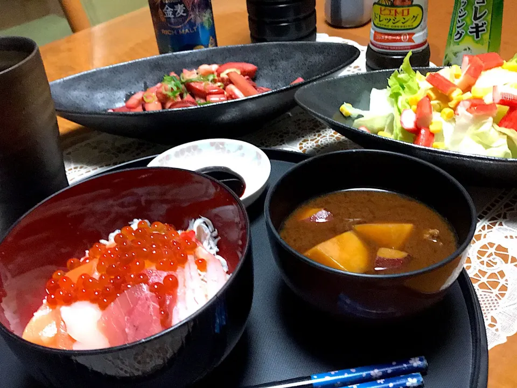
Q1. I'd like the distance from the camera to the sweet potato chunk @ (x=342, y=253). A rough figure will do.
A1. 37 centimeters

Q2. What's the straight distance from the small white dish @ (x=222, y=158) over to the sweet potato chunk @ (x=342, y=253)? A rough figure will do.
A2. 16 centimeters

Q3. Give the 3D distance separating point (x=430, y=131) and point (x=459, y=33). A rough figure will do.
A3. 12 centimeters

